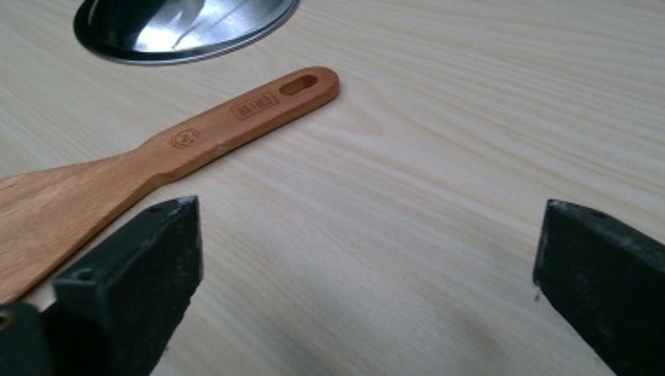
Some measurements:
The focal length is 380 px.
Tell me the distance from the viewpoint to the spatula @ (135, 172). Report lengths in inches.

6.1in.

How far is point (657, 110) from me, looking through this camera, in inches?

6.7in.

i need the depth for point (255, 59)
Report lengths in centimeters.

20.7cm.

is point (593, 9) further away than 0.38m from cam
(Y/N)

N.

